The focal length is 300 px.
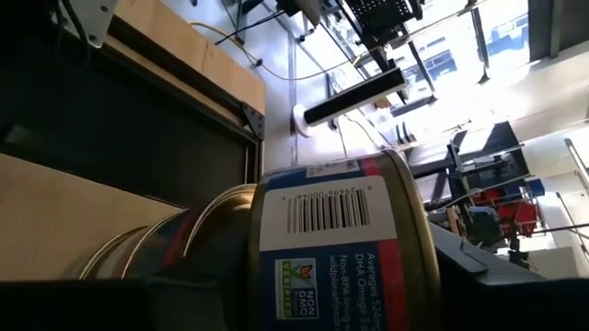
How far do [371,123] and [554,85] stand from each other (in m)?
2.830

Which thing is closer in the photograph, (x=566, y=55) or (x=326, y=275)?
(x=326, y=275)

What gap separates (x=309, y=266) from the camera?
70mm

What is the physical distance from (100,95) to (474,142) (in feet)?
16.505

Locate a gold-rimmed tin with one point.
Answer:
(175, 244)

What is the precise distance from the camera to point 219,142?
514 millimetres

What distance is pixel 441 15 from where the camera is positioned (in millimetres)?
3788

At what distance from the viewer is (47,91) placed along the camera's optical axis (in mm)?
322

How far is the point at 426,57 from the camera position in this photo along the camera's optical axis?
4463mm

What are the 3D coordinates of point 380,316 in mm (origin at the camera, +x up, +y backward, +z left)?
(-32, -63, -17)

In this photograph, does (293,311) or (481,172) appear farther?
(481,172)

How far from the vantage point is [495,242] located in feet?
10.116

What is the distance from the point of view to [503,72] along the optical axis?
449.2 centimetres

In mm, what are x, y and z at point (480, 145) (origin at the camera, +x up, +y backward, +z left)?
(299, -4413, -2703)

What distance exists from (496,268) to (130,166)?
0.401 metres

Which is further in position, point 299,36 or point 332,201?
point 299,36

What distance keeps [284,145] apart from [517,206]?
12.124 ft

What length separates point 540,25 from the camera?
3.994 metres

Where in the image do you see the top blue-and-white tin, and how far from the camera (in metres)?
(340,240), 0.072 metres
